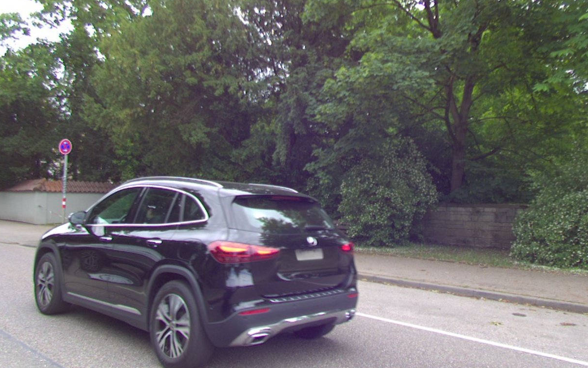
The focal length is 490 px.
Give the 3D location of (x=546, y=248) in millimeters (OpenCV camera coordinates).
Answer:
(5623, 1395, 10507)

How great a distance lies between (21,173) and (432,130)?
18.6m

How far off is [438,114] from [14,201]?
20.3 meters

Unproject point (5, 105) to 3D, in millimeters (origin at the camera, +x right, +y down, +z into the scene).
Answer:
(-12928, -3453, 22673)

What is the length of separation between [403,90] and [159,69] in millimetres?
8033

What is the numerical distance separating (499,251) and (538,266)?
2.83 m

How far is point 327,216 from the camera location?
3284 mm

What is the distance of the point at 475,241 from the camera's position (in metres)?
14.4

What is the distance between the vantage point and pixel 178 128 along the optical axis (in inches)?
683

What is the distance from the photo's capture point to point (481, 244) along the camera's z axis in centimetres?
1417

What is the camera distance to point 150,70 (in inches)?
584

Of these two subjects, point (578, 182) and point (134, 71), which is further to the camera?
point (134, 71)

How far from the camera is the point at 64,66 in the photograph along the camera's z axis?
23.6m

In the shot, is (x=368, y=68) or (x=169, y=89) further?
(x=169, y=89)

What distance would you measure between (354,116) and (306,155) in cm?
341

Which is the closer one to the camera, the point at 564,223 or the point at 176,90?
the point at 564,223

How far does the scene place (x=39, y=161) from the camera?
89.1 ft

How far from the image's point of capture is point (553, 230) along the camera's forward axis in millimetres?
10279

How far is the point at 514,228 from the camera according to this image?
13598mm

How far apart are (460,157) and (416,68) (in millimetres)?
6300

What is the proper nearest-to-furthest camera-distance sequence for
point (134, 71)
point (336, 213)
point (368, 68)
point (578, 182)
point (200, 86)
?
point (336, 213)
point (368, 68)
point (578, 182)
point (134, 71)
point (200, 86)

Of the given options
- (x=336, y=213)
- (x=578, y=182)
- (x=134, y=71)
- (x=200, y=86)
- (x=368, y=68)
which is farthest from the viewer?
(x=200, y=86)

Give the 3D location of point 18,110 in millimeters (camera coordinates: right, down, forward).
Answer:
(-12718, -3339, 23334)
